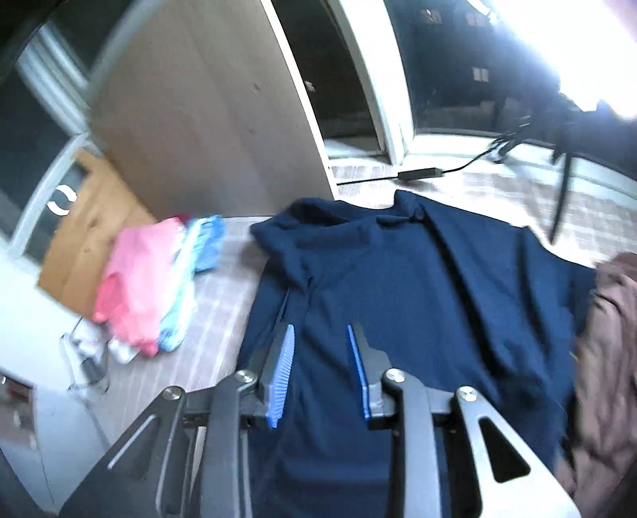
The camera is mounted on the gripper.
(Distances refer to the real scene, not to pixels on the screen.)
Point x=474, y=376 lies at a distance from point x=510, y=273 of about 4.8 in.
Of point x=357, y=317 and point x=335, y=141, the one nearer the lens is point x=357, y=317.
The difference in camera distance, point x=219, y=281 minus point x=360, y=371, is 11.0 in.
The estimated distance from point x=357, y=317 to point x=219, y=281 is 8.8 in.
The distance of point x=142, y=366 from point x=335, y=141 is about 21.5 in.
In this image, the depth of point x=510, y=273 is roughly 8.5 in.
